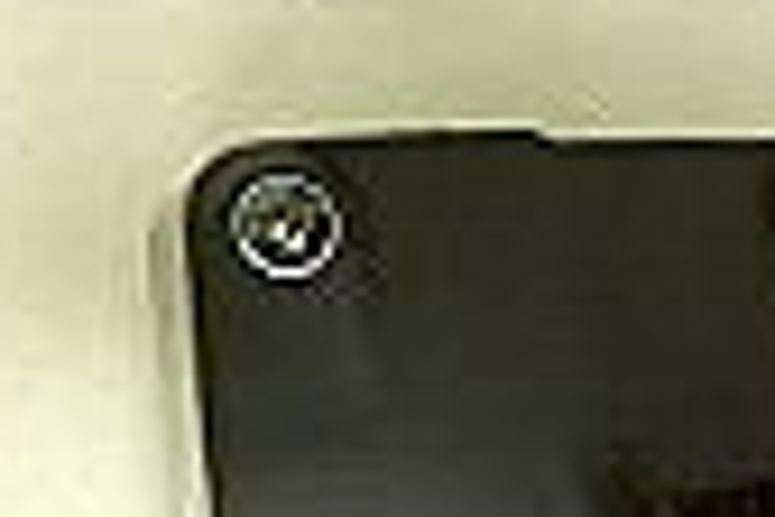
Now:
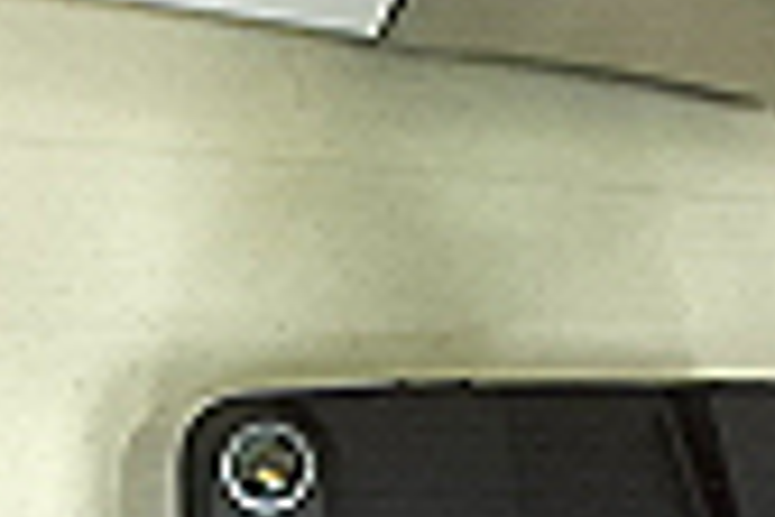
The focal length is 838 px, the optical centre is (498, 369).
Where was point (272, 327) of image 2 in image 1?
[317, 103]
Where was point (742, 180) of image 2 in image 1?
out of view
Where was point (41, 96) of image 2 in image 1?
out of view
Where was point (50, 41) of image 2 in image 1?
out of view
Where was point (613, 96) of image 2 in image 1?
out of view
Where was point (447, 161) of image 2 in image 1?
out of view
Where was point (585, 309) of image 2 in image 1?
[682, 70]
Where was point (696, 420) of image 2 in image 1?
out of view
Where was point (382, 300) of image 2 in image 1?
[442, 67]
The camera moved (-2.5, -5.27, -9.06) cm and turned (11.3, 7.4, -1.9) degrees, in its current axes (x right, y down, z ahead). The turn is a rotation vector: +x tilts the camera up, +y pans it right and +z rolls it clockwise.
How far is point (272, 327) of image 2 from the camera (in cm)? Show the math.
Match in image 1: (317, 103)
Lens distortion: small
With the camera's turn undone = (317, 103) rotated by (-11.3, -7.4, 1.9) degrees = (216, 263)
Parallax in y = 263 − 327 = -64 px
Pixels from centre = 263 − 369 = -106 px
Depth = (focal length × move down − pixels from centre × move ahead) ÷ parallax = (838 × (-5.27) − (-106) × (-9.06)) ÷ (-64) = (-4416.26 − 960.36) ÷ (-64) = -5376.62 ÷ (-64) = 84.0 cm
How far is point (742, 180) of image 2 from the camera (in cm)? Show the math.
Match in image 1: out of view, so can't triangulate
Estimated depth ≈ 117.4 cm
